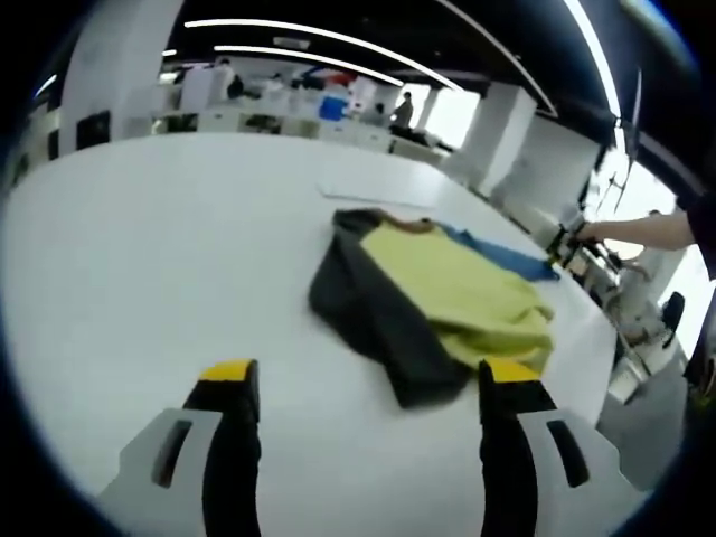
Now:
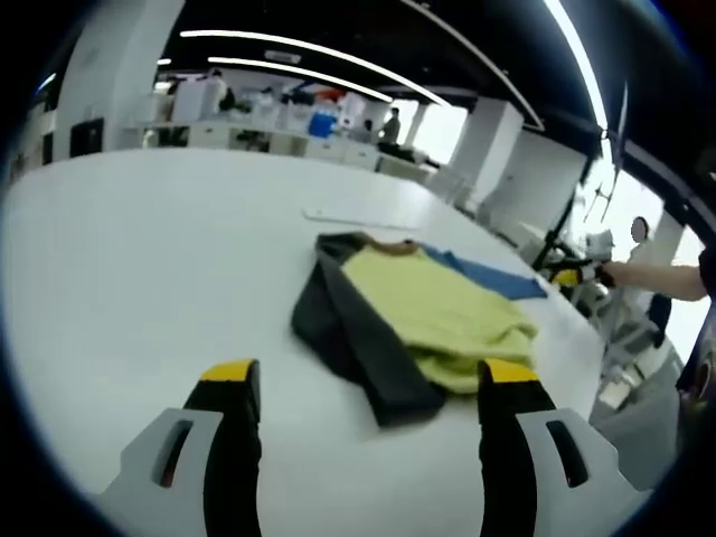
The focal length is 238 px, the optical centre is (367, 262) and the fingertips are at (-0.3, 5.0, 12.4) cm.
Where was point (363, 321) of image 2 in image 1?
[383, 296]
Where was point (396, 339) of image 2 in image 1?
[418, 314]
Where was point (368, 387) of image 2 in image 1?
[389, 364]
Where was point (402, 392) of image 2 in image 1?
[425, 370]
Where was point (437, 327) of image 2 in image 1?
[458, 304]
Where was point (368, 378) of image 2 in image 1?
[389, 355]
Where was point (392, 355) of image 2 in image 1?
[414, 330]
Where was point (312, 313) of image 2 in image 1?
[331, 287]
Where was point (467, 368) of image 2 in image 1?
[488, 347]
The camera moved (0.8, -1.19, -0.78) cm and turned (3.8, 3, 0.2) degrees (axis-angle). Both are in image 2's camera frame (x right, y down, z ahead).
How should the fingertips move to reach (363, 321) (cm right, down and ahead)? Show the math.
In image 1: (383, 296)
Lens distortion: too large to triangulate
Depth ≈ 22.6 cm
Right of the camera ≈ -0.4 cm
Down from the camera ≈ 5.8 cm
Offset = (right, down, depth) - fingertips = (-0.4, 5.8, 22.6) - (-0.3, 5.0, 12.4) = (-0.1, 0.8, 10.2) cm
Would closing now pinch that exact spot? no
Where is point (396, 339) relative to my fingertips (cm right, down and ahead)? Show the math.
In image 1: (418, 314)
Lens distortion: small
With the camera's turn undone = (418, 314) rotated by (-3.8, -3, -0.2) degrees = (406, 330)
Parallax in x = 406 - 396 = 10 px
Pixels from centre = 406 - 367 = 39 px
Depth = (focal length * move right - pixels from centre * move ahead) / parallax = (238 * 0.8 - 39 * (-0.78)) / 10 = (190.4 - (-30.42)) / 10 = 220.82 / 10 = 22.1 cm
Right of the camera ≈ 2.8 cm
Down from the camera ≈ 7.5 cm
Offset = (right, down, depth) - fingertips = (2.8, 7.5, 22.1) - (-0.3, 5.0, 12.4) = (3.1, 2.5, 9.7) cm
Would closing now pinch that exact spot? no
